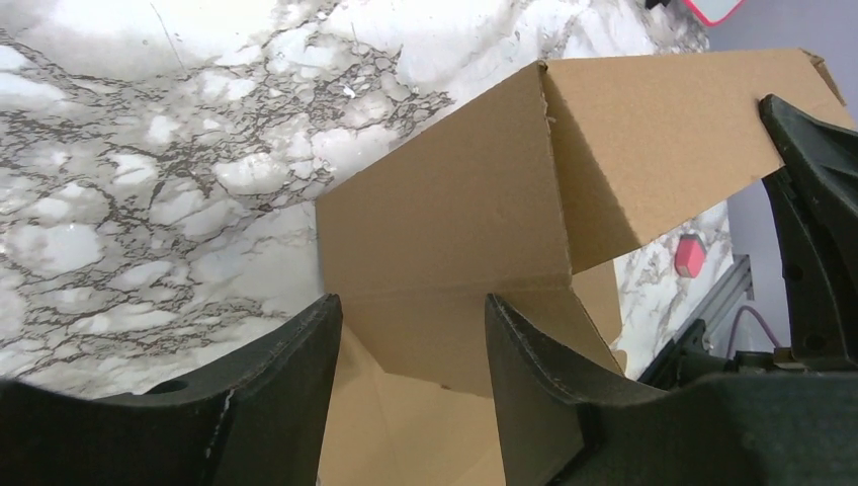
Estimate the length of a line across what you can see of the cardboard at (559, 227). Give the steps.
Real size ≈ 32.9 cm
Edges: (368, 349), (821, 61)
Size in pixels = √((821 - 368)² + (349 - 61)²) = 537 px
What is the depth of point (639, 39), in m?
0.526
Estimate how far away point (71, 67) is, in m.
0.195
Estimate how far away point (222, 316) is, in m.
0.238
